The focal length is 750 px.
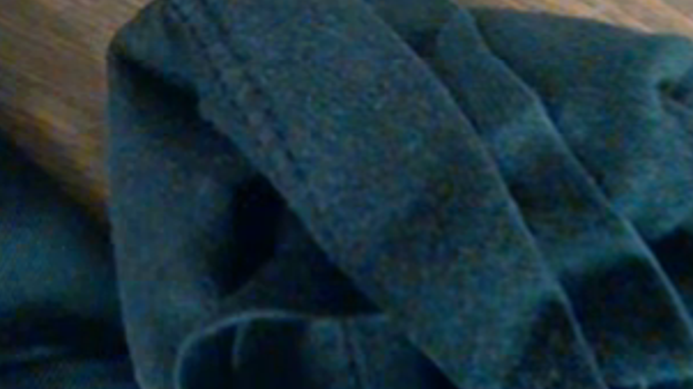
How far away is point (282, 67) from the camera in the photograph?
9.2 cm

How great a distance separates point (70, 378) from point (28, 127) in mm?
48

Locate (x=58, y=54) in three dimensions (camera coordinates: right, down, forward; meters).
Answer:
(-0.055, -0.027, 0.139)

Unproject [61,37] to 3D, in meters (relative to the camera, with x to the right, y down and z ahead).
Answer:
(-0.054, -0.030, 0.139)

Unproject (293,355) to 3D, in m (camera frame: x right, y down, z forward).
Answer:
(-0.007, 0.022, 0.104)

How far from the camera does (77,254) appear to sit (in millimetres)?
128

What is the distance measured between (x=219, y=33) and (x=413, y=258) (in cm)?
3.8

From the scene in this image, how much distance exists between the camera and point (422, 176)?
0.088 meters

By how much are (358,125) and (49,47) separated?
0.078m

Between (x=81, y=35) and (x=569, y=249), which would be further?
(x=81, y=35)

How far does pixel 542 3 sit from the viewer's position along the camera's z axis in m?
0.161

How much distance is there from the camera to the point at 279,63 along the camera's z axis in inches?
3.65

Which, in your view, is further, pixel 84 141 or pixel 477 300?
pixel 84 141

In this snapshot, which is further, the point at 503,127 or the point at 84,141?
the point at 84,141

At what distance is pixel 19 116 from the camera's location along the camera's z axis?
0.138m

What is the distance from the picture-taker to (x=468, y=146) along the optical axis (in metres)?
0.089

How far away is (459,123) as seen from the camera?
0.090 m

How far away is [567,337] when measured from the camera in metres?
0.084

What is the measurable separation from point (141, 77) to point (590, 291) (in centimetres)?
6.8

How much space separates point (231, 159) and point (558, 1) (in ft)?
0.300

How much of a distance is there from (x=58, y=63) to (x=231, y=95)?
0.063 meters
